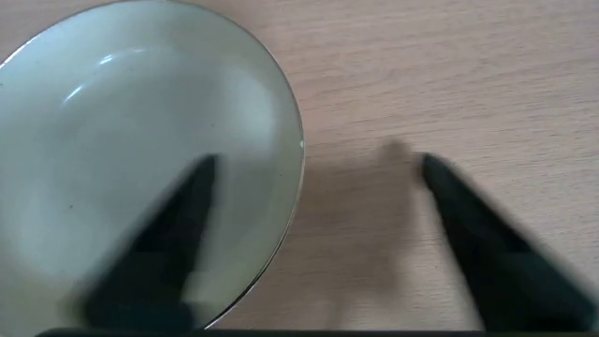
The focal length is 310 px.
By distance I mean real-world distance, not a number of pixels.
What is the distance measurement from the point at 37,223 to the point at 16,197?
0.057ft

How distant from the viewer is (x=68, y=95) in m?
0.161

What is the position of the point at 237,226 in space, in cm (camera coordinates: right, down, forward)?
(-2.8, 2.6, 13.9)

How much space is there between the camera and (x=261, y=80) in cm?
15.1

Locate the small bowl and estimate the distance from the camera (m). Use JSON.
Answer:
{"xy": [131, 160], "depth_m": 0.150}

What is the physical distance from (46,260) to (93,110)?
77 mm

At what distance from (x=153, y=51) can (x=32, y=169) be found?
8.6cm

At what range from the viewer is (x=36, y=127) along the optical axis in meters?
0.157

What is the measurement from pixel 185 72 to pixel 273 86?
4.9 cm

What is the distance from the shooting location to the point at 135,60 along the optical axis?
0.161 metres

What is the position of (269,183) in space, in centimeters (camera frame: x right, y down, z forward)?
(-1.4, 0.7, 14.1)

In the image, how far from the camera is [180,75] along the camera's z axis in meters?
0.158

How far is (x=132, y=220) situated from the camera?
0.142 metres

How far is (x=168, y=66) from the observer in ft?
0.524

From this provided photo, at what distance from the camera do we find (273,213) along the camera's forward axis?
0.136 meters
